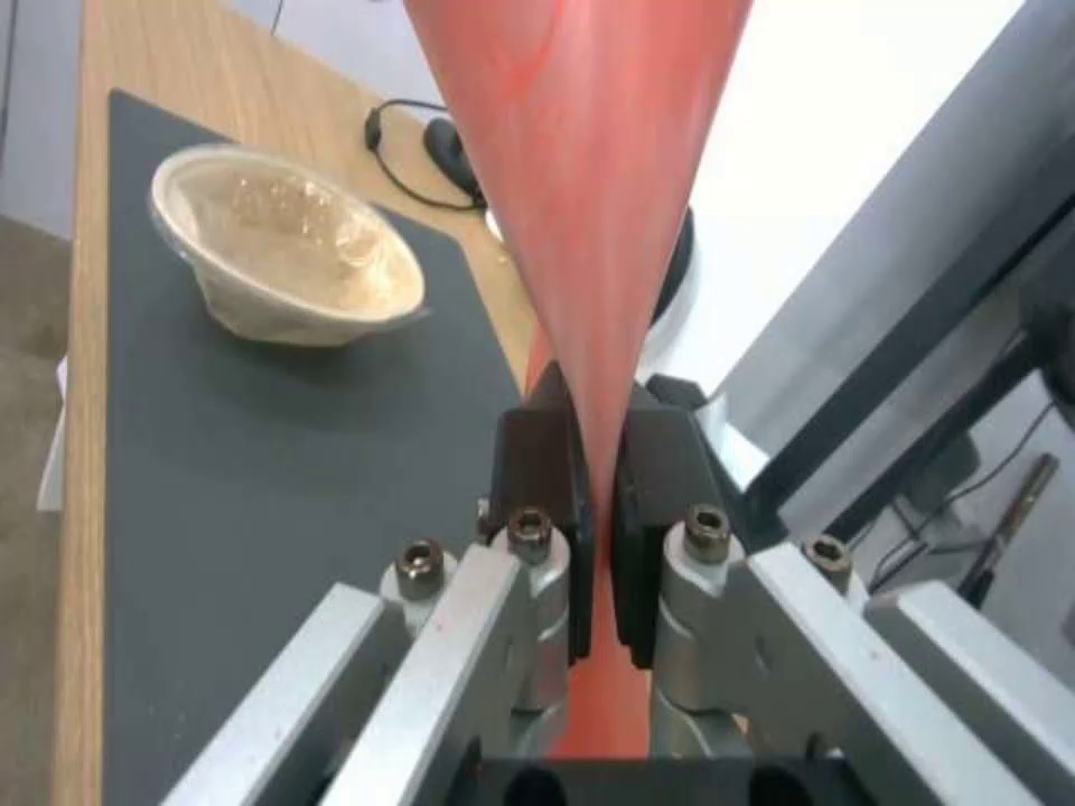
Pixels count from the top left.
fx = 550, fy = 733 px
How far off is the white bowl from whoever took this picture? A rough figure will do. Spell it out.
four hundred eighty-eight millimetres
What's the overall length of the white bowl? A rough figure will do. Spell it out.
two hundred six millimetres
